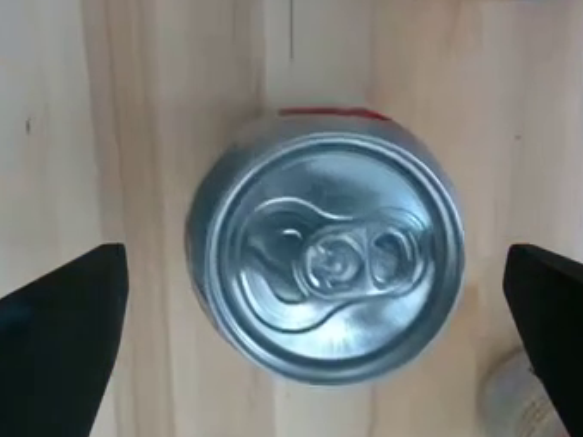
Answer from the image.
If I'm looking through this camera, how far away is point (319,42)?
226 millimeters
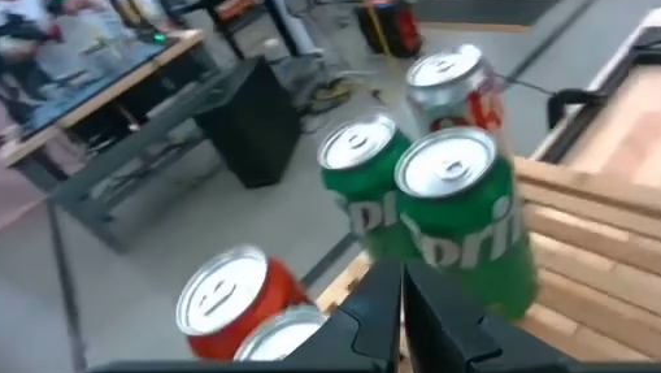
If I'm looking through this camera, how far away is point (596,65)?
2020 millimeters
